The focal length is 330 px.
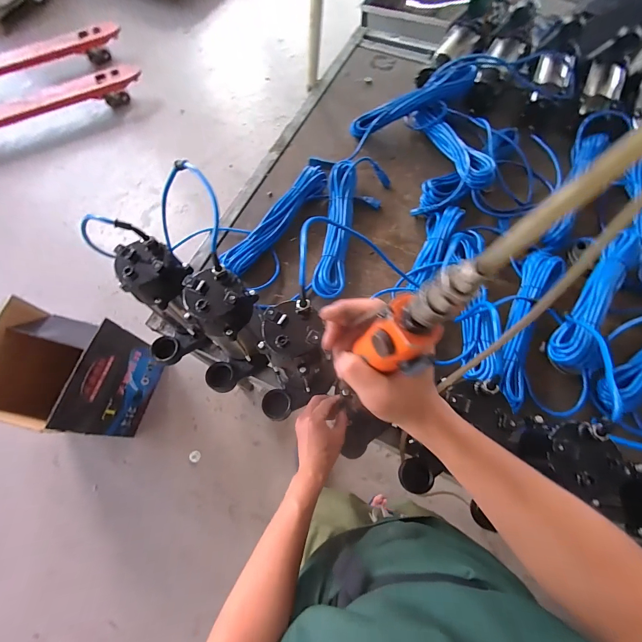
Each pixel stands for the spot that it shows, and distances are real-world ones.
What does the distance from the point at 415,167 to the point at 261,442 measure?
3.837 ft

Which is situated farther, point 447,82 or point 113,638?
point 113,638

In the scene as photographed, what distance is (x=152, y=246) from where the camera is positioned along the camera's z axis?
51.5 centimetres

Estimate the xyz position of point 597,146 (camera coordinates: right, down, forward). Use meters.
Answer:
(0.679, -0.429, 0.803)

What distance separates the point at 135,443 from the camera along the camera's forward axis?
1.386 meters

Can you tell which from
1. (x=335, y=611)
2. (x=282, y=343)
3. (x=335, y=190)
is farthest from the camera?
(x=335, y=190)

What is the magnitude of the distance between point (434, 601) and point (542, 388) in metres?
0.510

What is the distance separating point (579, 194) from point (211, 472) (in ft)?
4.892

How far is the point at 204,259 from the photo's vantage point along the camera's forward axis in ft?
2.553

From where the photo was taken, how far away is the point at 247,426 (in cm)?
138.6

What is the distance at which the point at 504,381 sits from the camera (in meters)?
0.603

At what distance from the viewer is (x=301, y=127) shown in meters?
0.946

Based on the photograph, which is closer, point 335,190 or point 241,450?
point 335,190

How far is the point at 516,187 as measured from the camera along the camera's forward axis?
0.845 meters

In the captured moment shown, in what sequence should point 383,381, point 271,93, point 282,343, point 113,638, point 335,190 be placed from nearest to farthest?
point 383,381 < point 282,343 < point 335,190 < point 113,638 < point 271,93

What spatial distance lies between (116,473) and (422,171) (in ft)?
5.188

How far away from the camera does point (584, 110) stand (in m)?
0.846

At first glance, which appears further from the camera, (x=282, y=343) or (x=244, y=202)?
(x=244, y=202)

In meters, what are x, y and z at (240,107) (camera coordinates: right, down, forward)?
(-0.556, -1.474, 2.255)

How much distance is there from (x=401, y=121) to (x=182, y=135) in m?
1.780

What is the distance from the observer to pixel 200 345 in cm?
66.5

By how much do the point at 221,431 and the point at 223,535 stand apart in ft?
1.269

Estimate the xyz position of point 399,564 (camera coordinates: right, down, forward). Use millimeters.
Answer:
(93, 287, 386)
